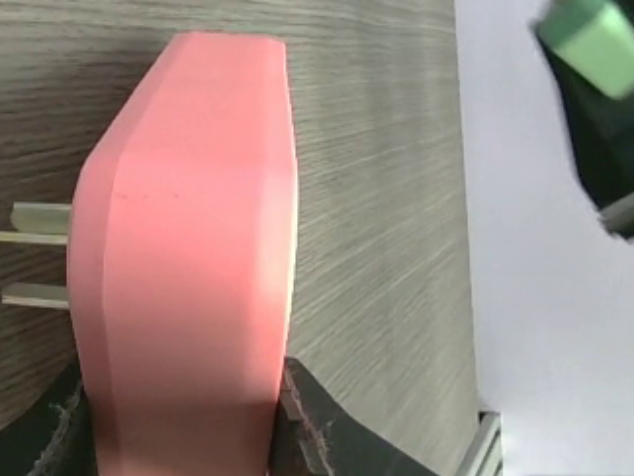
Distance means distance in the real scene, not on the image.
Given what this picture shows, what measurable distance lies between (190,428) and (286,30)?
208mm

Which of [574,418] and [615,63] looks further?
[574,418]

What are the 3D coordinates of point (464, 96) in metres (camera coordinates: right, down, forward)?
(0.107, -0.104, 0.596)

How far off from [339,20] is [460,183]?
0.233 m

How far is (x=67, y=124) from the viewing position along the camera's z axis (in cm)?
17.9

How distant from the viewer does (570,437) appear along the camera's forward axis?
628 millimetres

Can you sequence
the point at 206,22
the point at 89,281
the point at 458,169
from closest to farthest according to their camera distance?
the point at 89,281 < the point at 206,22 < the point at 458,169

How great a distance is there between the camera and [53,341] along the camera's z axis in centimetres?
17.1

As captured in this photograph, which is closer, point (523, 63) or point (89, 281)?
point (89, 281)

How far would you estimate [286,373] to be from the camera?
13.8cm

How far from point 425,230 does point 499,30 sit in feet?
0.633

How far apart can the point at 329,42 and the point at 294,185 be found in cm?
24.1

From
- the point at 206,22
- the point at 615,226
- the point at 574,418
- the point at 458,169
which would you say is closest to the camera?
the point at 206,22

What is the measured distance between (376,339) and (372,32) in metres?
0.150

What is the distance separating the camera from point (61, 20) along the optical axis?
178mm

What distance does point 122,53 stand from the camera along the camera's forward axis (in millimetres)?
200

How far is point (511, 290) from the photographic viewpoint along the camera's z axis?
2.016 feet

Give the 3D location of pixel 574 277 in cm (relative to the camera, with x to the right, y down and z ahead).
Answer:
(18.7, 3.0, 59.6)

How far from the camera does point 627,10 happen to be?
31.9cm

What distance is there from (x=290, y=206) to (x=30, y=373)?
0.090 metres

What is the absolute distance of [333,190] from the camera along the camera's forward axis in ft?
1.099

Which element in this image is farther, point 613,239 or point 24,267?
point 613,239

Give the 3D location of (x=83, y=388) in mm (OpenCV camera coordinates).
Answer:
(-39, 25, 122)
